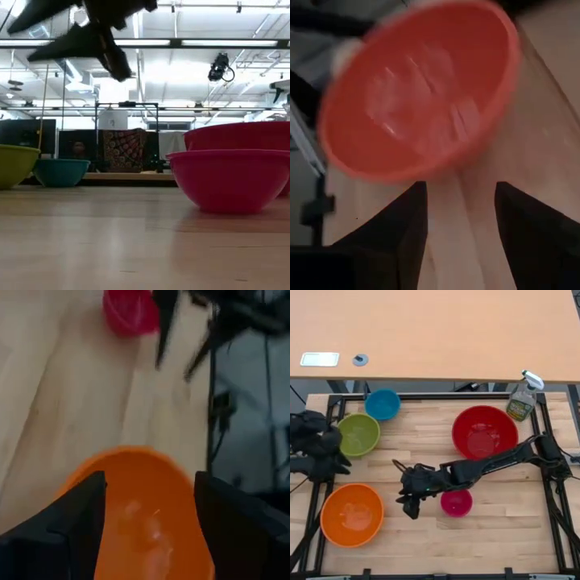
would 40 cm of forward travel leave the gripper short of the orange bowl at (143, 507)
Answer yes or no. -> no
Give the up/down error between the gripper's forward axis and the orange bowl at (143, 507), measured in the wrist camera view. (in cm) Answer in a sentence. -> In the tool frame, the orange bowl at (143, 507)'s up/down displacement from the approach line is 16.5 cm down.
